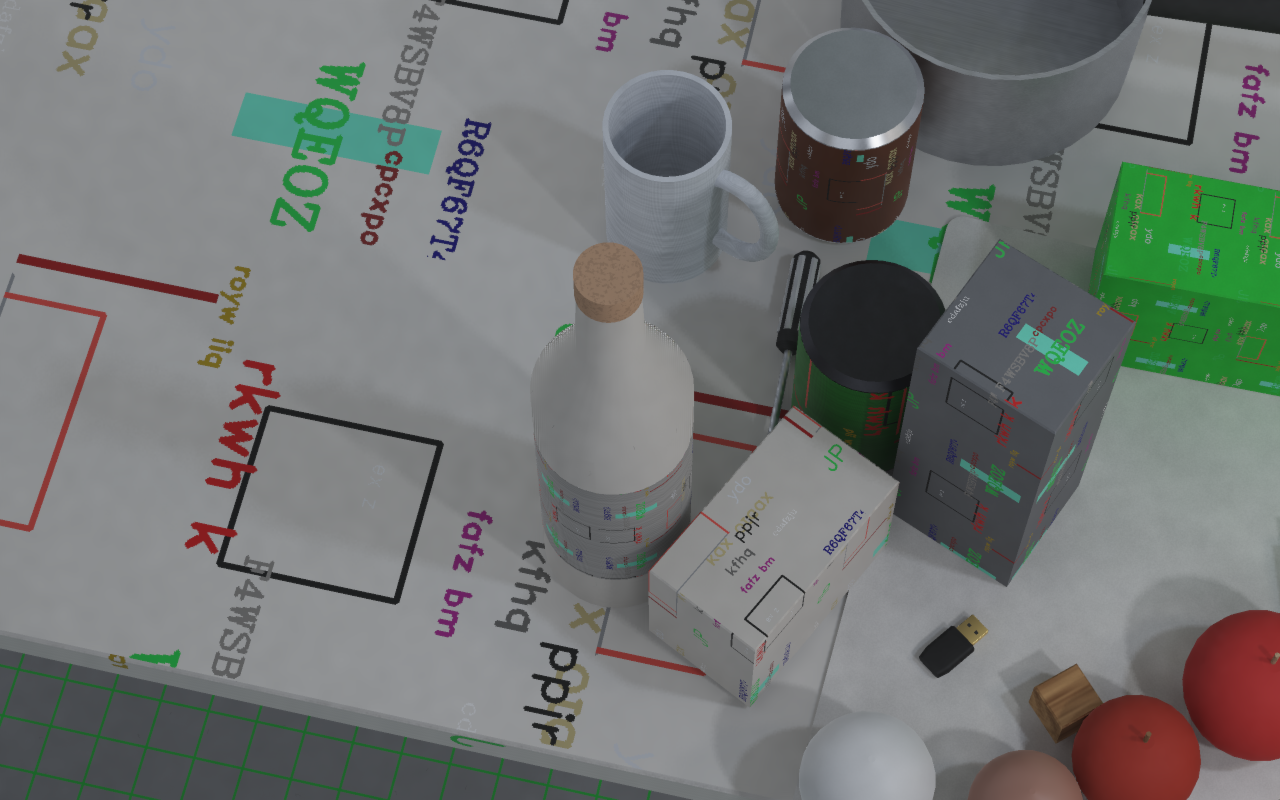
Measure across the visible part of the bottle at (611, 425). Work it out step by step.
Physical size ~ 7.3 cm
Opposite edges: (533, 425), (692, 425)
Apparent size = 692 - 533 = 159 px
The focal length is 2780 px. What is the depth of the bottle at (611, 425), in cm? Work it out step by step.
Depth = focal length * physical size / apparent size = 2780 * 7.3 / 159 = 127.6 cm
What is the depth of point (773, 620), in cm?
134.1
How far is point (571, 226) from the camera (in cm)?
153.1
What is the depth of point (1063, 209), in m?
1.534
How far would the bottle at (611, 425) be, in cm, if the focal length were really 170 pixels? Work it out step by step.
Depth = focal length * physical size / apparent size = 170 * 7.3 / 159 = 7.8 cm
